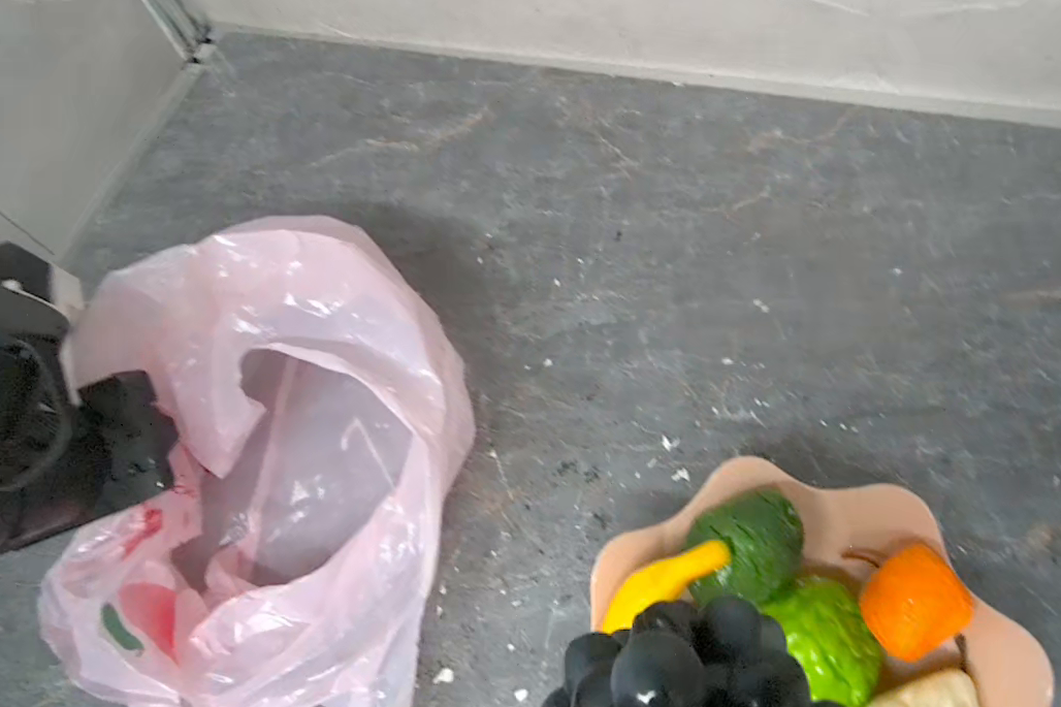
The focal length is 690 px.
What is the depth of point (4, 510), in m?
0.310
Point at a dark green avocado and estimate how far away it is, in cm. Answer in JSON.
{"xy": [749, 543], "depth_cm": 37.7}
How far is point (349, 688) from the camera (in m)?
0.396
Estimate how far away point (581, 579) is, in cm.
46.6
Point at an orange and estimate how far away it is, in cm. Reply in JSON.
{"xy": [915, 600], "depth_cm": 36.0}
